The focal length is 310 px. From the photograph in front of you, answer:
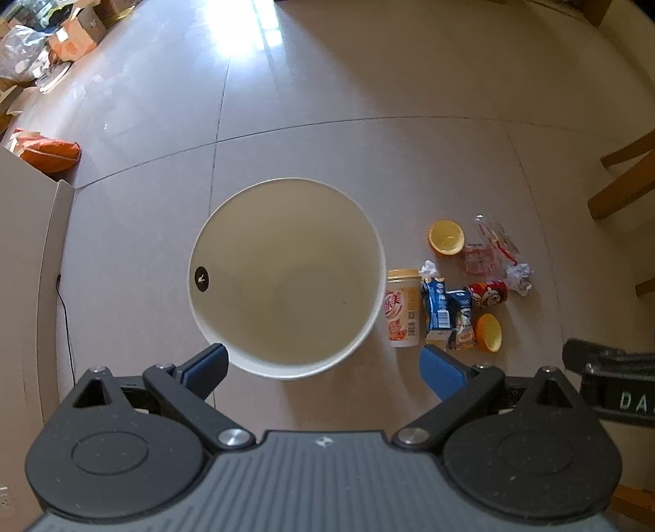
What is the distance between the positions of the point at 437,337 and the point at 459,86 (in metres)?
0.71

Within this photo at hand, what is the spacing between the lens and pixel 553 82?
0.71 metres

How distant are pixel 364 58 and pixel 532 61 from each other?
67.4 cm

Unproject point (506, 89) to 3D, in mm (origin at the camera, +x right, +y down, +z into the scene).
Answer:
(562, -589, 706)

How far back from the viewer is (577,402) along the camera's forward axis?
0.216 feet

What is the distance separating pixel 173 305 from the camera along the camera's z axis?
63.3cm

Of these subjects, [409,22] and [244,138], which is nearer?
[244,138]

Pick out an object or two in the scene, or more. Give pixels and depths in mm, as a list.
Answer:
- lidded drink cup [403, 307]: 541 mm
- red can [487, 293]: 552 mm
- tiled floor [328, 82]: 737 mm
- blue carton [437, 313]: 531 mm
- small pouch [461, 323]: 545 mm

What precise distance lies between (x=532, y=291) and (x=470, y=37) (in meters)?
0.92

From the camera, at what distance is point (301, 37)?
79.6cm

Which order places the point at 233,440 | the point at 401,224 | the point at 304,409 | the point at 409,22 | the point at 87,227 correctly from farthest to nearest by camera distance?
the point at 409,22 > the point at 87,227 > the point at 401,224 > the point at 304,409 > the point at 233,440

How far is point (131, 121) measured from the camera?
76.9 centimetres

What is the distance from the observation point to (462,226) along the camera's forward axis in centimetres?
62.8

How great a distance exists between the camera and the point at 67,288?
0.67m

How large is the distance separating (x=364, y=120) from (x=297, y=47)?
1.299 ft

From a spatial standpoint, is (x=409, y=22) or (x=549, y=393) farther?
(x=409, y=22)

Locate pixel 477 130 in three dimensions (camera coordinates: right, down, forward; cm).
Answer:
(39.5, -38.6, 67.7)

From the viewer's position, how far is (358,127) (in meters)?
0.70
